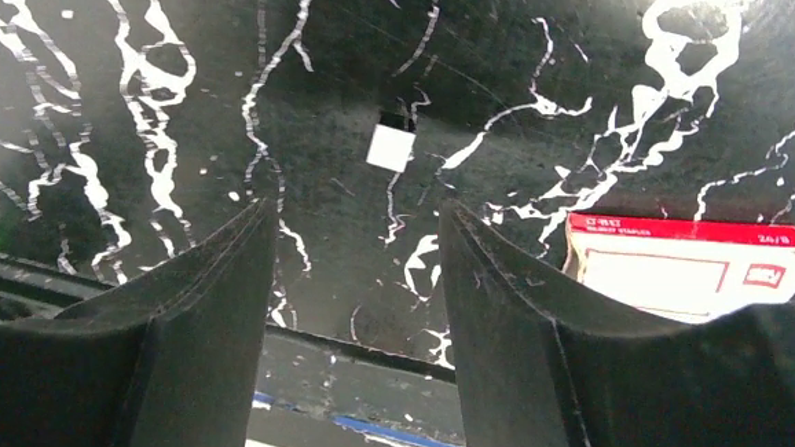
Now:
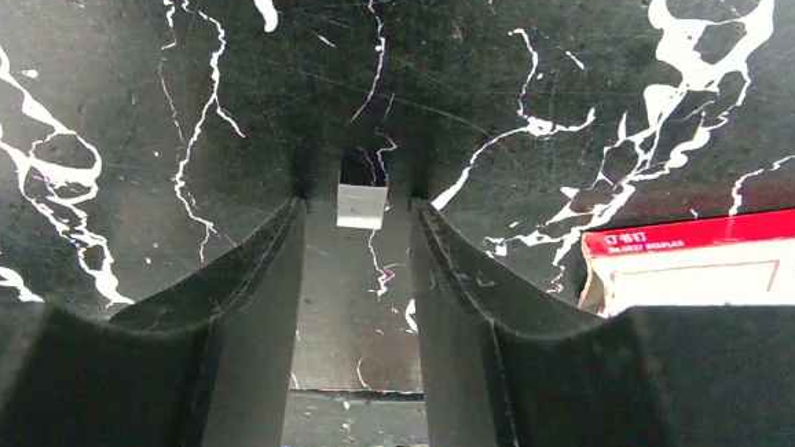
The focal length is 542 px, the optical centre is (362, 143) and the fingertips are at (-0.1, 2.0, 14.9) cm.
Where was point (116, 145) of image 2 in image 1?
[209, 60]
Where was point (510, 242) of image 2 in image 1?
[507, 211]
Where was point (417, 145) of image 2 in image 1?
[446, 103]
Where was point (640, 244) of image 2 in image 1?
[614, 228]
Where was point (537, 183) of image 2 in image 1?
[536, 158]
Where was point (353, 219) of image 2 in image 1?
[382, 159]
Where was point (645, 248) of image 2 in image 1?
[617, 231]
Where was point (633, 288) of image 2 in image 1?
[603, 266]
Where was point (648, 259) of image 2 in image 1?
[618, 240]
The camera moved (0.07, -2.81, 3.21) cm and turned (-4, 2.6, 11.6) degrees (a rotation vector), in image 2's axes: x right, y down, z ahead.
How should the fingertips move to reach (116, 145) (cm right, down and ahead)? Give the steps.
Same point in image 1: (209, 60)
Lens distortion: small
With the camera's turn undone = (209, 60) rotated by (4, -2.6, -11.6) degrees = (162, 56)
Parallax in y = 56 − 145 = -89 px
Pixels from centre = 56 − 143 = -87 px
Depth = (focal length × move down − pixels from centre × move ahead) / parallax = (542 × (-2.81) − (-87) × 3.21) / (-89) = (-1523.02 − (-279.27)) / (-89) = -1243.75 / (-89) = 14.0 cm
Right of the camera = (x − centre x) × depth / focal length = (116 − 362) × 14.0 / 542 = -6.4 cm
Down from the camera = (y − centre y) × depth / focal length = (145 − 143) × 14.0 / 542 = 0.1 cm
Offset = (right, down, depth) − fingertips = (-6.4, 0.1, 14.0) − (-0.1, 2.0, 14.9) = (-6.3, -1.9, -0.9) cm
Would closing now pinch that exact spot? no
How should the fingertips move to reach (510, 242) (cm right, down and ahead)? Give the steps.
Same point in image 1: (507, 211)
Lens distortion: small
With the camera's turn undone = (507, 211) rotated by (4, -2.6, -11.6) degrees = (487, 145)
Parallax in y = 145 − 242 = -97 px
Pixels from centre = 145 − 143 = 2 px
Depth = (focal length × move down − pixels from centre × move ahead) / parallax = (542 × (-2.81) − 2 × 3.21) / (-97) = (-1523.02 − 6.42) / (-97) = -1529.44 / (-97) = 15.8 cm
Right of the camera = (x − centre x) × depth / focal length = (510 − 362) × 15.8 / 542 = 4.3 cm
Down from the camera = (y − centre y) × depth / focal length = (242 − 143) × 15.8 / 542 = 2.9 cm
Offset = (right, down, depth) − fingertips = (4.3, 2.9, 15.8) − (-0.1, 2.0, 14.9) = (4.4, 0.9, 0.9) cm
Would closing now pinch that exact spot? maybe
